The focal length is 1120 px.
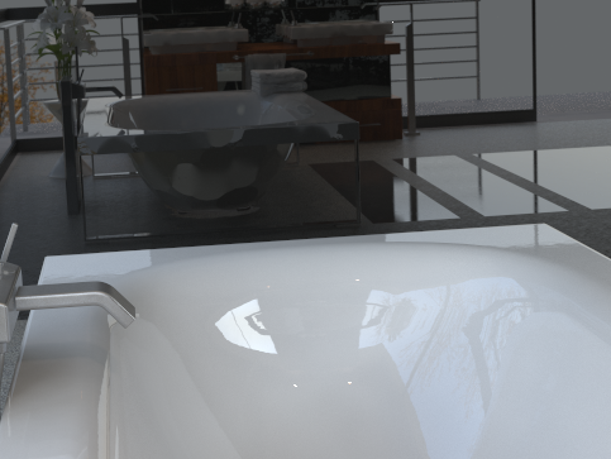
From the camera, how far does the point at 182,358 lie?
8.58ft

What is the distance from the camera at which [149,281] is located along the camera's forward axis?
8.67 feet

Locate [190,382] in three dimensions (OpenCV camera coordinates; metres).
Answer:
(-0.27, 0.35, 2.60)

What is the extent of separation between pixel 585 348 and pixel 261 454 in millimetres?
779

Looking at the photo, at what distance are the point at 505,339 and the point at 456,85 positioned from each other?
1.70 metres

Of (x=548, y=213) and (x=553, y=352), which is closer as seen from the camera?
(x=553, y=352)

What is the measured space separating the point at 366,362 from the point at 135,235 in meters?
1.52

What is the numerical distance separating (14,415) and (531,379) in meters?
1.20

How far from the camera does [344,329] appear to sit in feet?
9.18

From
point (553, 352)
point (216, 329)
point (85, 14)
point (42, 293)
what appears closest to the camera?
point (42, 293)

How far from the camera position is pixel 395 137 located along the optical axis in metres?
4.15

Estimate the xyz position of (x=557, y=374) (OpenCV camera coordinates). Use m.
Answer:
(0.52, 0.30, 2.43)

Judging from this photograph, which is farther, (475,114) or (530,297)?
(475,114)

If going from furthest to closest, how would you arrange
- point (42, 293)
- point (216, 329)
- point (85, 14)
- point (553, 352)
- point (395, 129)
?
point (395, 129)
point (85, 14)
point (216, 329)
point (553, 352)
point (42, 293)

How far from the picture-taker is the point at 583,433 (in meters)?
2.26

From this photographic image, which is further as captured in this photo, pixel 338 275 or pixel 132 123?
pixel 132 123

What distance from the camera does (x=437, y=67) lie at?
412 cm

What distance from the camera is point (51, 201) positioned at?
13.1 ft

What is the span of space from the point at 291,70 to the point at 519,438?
193 centimetres

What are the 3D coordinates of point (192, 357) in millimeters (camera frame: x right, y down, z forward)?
(-263, 296, 2638)

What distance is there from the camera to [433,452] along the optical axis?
8.67ft

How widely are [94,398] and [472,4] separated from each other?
2.65 meters

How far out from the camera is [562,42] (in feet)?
13.7
